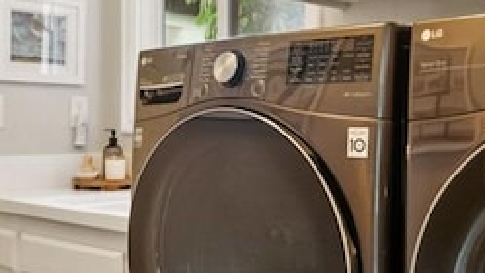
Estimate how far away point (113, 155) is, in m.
2.828
